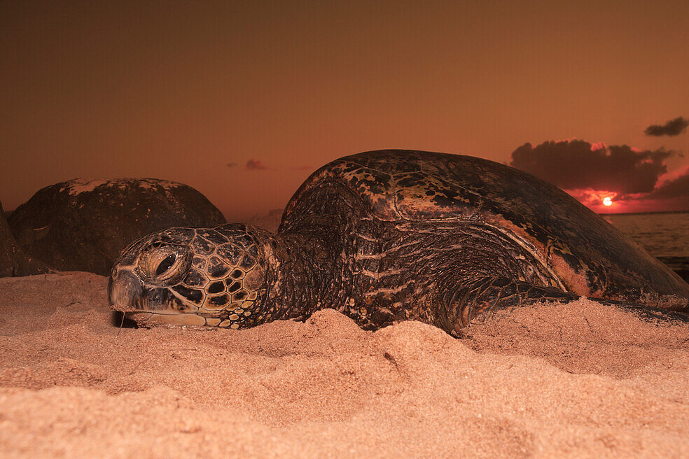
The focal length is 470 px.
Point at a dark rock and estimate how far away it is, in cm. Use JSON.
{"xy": [103, 220], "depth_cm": 139.2}
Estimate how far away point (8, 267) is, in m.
1.225
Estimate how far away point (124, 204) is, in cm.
141.8
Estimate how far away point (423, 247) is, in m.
0.893
